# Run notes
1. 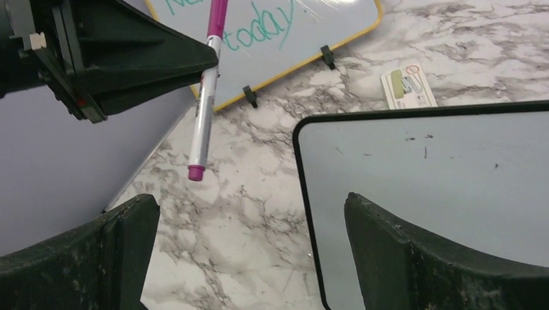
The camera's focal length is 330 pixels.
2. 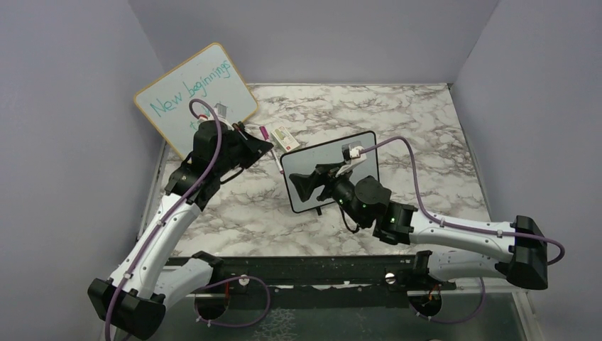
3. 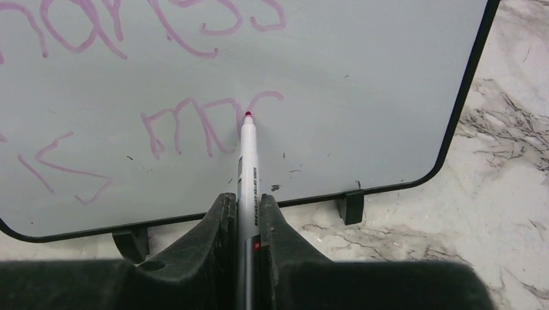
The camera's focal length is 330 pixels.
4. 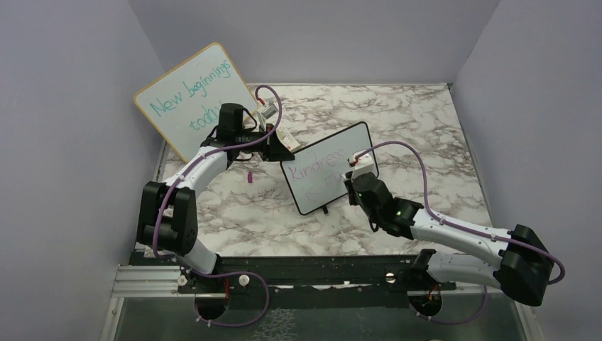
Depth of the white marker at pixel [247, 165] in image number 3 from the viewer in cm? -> 15.5
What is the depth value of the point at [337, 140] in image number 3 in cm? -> 20.1
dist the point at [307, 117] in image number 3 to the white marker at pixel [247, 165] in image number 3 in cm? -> 5.2
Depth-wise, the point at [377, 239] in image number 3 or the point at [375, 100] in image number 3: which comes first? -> point at [375, 100] in image number 3
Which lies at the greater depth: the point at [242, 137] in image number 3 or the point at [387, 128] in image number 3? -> point at [387, 128] in image number 3
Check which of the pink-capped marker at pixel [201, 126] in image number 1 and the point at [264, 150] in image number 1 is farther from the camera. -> point at [264, 150] in image number 1
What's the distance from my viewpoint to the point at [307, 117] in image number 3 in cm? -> 18.8
